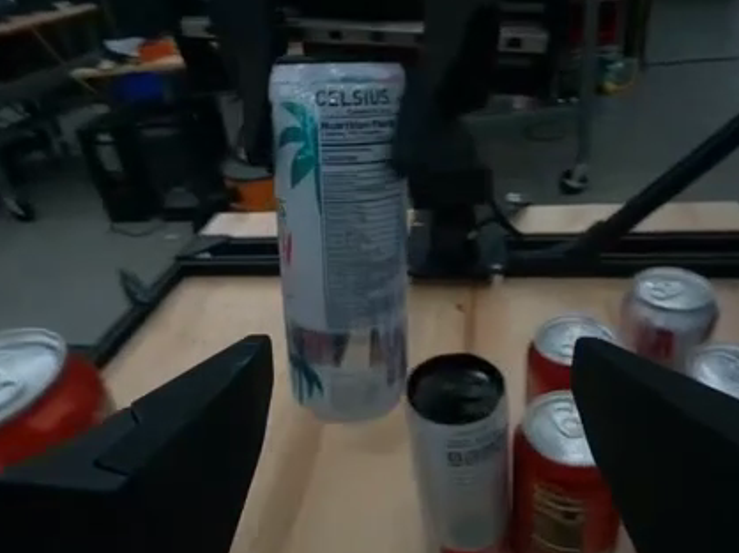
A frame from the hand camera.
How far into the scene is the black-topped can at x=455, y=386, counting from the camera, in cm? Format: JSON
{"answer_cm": 31.7}

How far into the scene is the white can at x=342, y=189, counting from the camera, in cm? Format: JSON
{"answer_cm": 22.4}

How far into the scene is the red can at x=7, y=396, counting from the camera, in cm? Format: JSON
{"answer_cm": 17.9}

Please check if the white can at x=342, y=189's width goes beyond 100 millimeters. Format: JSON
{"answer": false}

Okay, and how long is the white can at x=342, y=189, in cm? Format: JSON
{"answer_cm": 15.5}

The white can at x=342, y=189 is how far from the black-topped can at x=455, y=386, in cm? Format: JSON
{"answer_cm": 14.5}

